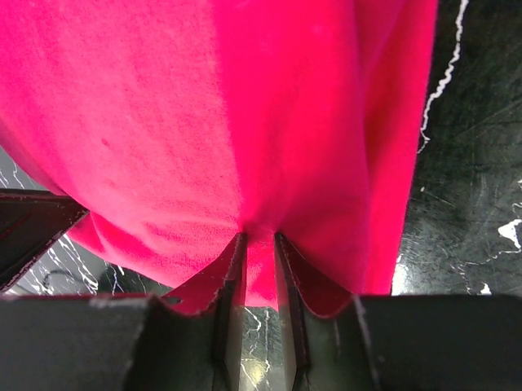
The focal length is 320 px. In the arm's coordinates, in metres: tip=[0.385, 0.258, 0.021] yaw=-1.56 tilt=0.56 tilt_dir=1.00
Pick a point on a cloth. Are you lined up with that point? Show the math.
Cloth: pixel (198, 121)
Going straight down, the gripper lands at: (260, 240)
Error right in the picture ≈ -0.029 m
Error up in the picture ≈ 0.052 m
Picture right, in the arm's axes = (cos(yaw), sin(yaw)) = (cos(-1.56), sin(-1.56)) = (0.011, -1.000)
Picture up, in the arm's axes = (-sin(yaw), cos(yaw)) = (1.000, 0.011)
Move = error right × picture right + error up × picture up = -0.029 × (0.011, -1.000) + 0.052 × (1.000, 0.011) = (0.052, 0.030) m
Goal = tip + move = (0.385, 0.258) + (0.052, 0.030) = (0.437, 0.288) m
Distance to move = √(0.052² + 0.030²) = 0.060 m
Lined up (within 0.02 m)? 0.060 ≥ 0.02, so no
